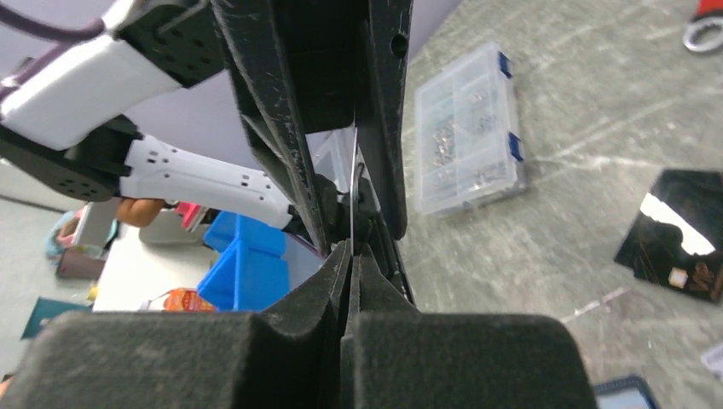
<question>The surface at [43, 313] — depth?
[A] 338.9 centimeters [B] 225.5 centimeters</question>
<answer>B</answer>
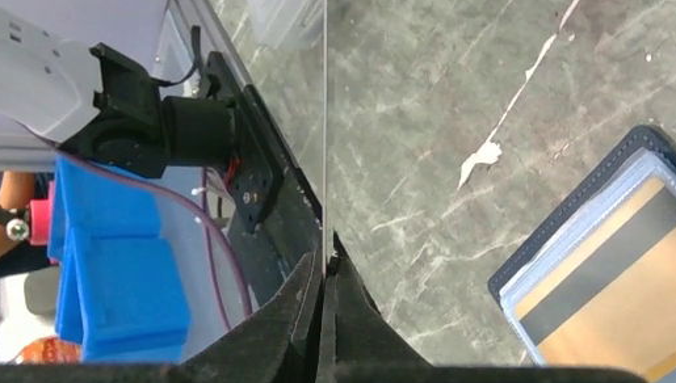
<question>The surface at [383, 176] — depth?
[A] 34.9 centimeters [B] 155.3 centimeters [C] 57.5 centimeters [D] 94.5 centimeters</question>
<answer>A</answer>
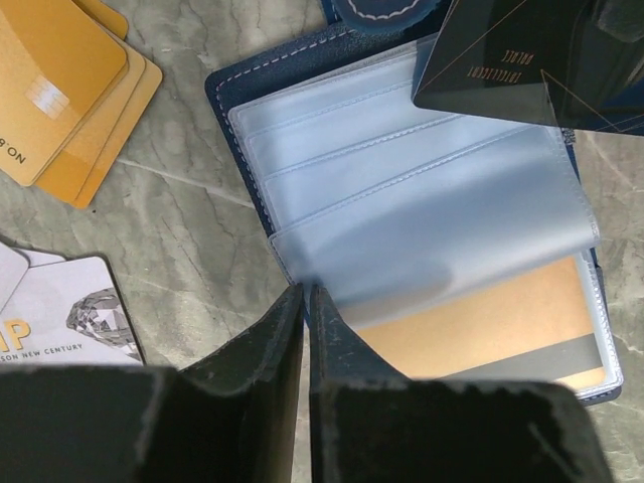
<question>The surface at [348, 133] — depth?
[A] 13.3 centimeters [B] 6.8 centimeters</question>
<answer>A</answer>
